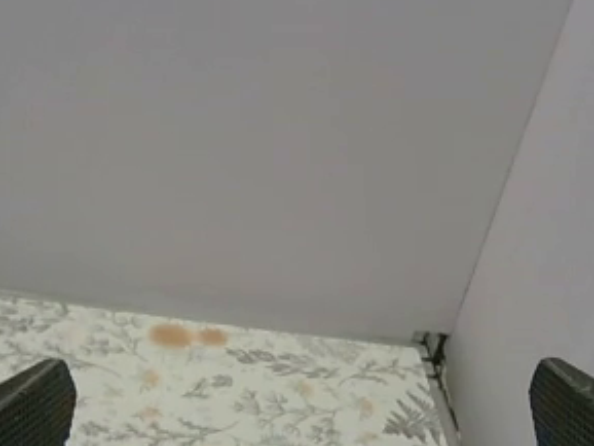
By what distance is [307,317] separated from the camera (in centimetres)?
84.0

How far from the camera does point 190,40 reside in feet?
2.319

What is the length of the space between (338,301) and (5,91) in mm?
376

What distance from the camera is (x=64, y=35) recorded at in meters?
0.699

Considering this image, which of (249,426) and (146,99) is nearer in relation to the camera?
(249,426)

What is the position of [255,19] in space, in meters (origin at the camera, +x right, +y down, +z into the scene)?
(-0.035, -0.173, 0.702)

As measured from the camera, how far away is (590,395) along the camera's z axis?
0.392ft

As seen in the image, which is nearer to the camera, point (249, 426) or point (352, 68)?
point (249, 426)

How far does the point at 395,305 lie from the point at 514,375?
18.0cm

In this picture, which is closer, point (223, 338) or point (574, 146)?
point (574, 146)

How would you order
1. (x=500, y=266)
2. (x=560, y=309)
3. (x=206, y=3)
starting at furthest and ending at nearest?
(x=500, y=266)
(x=206, y=3)
(x=560, y=309)

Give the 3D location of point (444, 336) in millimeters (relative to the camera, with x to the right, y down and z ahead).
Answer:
(160, 123, 866)

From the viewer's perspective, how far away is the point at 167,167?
2.482 feet

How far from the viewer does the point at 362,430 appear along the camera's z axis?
0.697 metres

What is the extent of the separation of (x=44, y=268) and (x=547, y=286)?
1.555 feet

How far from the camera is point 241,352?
76.4 centimetres

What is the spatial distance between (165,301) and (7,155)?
0.681ft

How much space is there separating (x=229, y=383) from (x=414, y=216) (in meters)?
0.244

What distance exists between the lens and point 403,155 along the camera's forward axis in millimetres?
768

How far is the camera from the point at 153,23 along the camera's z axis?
69.9 cm

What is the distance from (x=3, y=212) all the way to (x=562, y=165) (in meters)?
0.508

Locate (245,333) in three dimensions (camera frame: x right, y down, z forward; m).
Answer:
(-0.050, 0.110, 0.793)

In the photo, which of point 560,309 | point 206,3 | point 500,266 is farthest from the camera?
point 500,266
